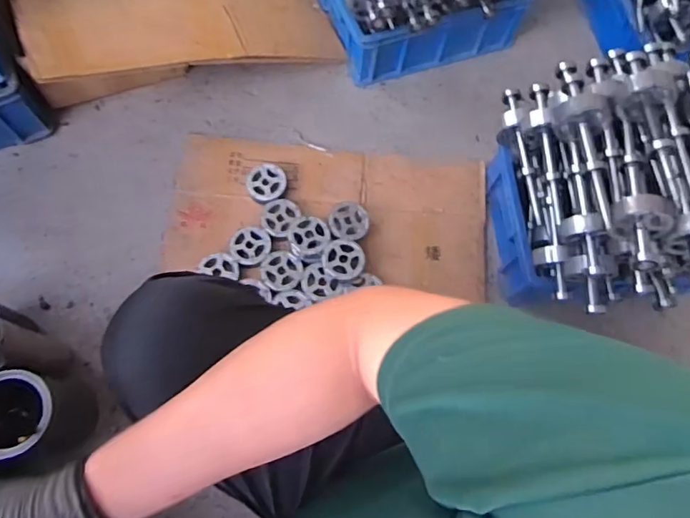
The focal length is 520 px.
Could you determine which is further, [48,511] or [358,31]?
[358,31]

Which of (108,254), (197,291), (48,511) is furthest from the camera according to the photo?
(108,254)

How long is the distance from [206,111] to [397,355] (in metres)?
0.926

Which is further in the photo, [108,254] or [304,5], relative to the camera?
[304,5]

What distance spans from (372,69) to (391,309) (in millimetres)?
867

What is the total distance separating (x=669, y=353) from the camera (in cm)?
101.1

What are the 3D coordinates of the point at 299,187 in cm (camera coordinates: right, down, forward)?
(-9.2, -14.5, 104.4)

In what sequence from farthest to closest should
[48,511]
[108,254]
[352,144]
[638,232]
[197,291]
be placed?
[352,144]
[108,254]
[638,232]
[197,291]
[48,511]

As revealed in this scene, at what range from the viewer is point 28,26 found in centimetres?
88.3

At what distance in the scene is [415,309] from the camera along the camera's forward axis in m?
0.369

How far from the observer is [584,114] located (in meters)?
0.754

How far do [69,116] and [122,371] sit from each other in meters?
0.814

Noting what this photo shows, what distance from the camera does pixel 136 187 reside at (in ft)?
3.357

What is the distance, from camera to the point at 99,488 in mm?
372

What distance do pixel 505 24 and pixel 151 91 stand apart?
31.03 inches

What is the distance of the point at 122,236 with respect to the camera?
1.003 meters

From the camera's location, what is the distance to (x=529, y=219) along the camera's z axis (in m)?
0.922

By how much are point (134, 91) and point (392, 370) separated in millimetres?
1012

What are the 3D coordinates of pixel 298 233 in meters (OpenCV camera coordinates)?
(-0.087, -0.047, 0.970)

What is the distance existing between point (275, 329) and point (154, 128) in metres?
0.830

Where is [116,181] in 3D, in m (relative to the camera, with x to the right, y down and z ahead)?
(-0.455, -0.155, 1.034)

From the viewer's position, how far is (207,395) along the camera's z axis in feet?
1.247

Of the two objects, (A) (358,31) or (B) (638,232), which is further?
(A) (358,31)
